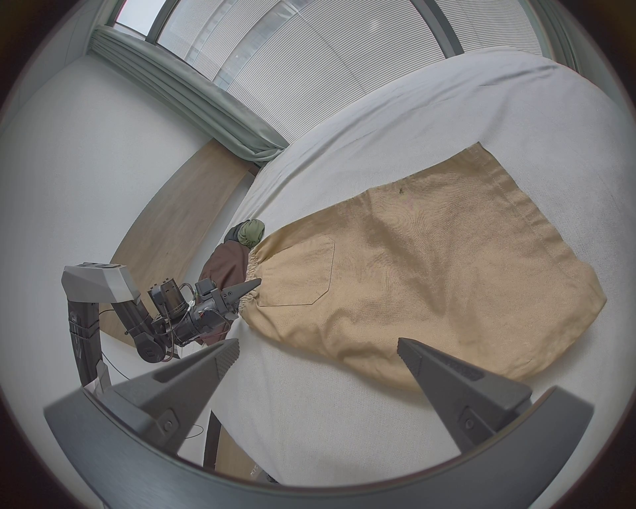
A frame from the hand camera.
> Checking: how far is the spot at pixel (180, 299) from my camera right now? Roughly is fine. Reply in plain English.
About 252 millimeters.
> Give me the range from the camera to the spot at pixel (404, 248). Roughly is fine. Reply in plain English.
Roughly 185 millimeters from the viewpoint.
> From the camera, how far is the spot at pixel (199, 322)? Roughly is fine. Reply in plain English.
Somewhere near 256 millimeters.
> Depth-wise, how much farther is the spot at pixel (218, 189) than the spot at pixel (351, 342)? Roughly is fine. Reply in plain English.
Approximately 880 millimeters.
